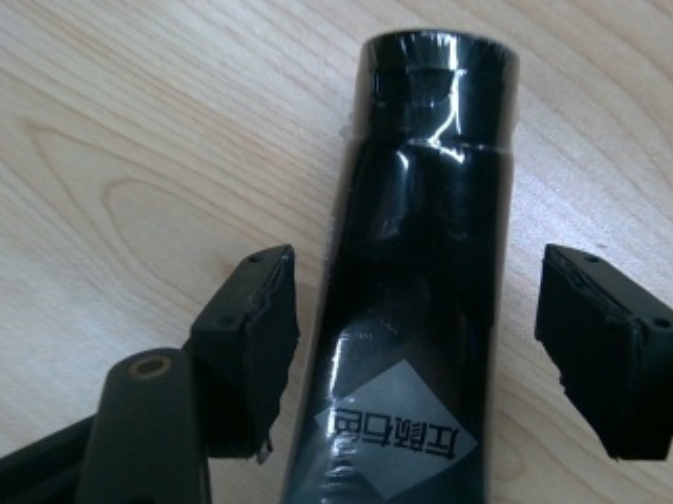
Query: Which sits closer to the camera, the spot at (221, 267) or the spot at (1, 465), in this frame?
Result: The spot at (1, 465).
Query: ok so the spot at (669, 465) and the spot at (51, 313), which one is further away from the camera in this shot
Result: The spot at (51, 313).
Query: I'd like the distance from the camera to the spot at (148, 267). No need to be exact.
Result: ~5 in.
